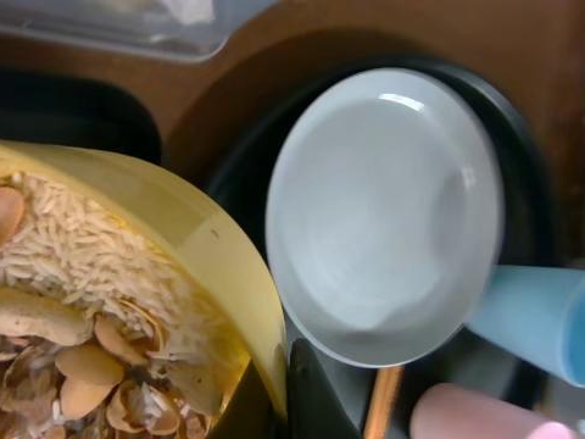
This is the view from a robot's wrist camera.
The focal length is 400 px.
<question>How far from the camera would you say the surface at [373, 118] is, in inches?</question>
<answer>10.1</answer>
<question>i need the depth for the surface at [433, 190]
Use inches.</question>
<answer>11.4</answer>
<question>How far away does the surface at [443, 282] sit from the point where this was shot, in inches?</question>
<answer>11.7</answer>
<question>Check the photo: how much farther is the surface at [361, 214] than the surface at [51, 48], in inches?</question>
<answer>3.5</answer>
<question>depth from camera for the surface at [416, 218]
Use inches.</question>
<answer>11.3</answer>
